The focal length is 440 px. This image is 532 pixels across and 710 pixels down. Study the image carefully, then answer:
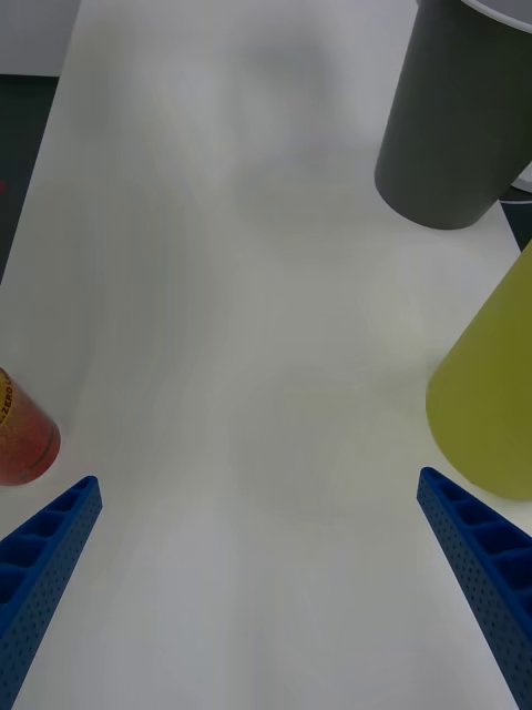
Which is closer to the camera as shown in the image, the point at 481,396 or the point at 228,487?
the point at 481,396

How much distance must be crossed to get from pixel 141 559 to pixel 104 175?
448mm

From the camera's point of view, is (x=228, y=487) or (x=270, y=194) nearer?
(x=228, y=487)

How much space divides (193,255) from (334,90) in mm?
412

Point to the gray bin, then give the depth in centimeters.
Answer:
(460,122), 42.6 centimeters

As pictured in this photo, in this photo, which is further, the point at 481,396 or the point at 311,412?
the point at 311,412

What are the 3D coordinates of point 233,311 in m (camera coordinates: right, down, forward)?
(-0.030, -0.051, 0.467)

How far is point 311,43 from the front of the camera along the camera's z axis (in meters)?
0.75

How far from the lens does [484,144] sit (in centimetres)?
43.4

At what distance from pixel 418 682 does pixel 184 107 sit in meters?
0.72

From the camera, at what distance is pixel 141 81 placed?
644 millimetres

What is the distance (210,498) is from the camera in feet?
1.22

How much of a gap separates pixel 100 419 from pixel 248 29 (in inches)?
28.92

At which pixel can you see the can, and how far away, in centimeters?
[21,437], 31.1 centimeters

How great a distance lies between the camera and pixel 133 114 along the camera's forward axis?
605 mm

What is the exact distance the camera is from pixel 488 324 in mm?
321

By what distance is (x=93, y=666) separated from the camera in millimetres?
307

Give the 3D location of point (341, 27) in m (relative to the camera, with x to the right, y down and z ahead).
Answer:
(0.147, -0.606, 0.786)

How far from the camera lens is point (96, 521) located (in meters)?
0.35
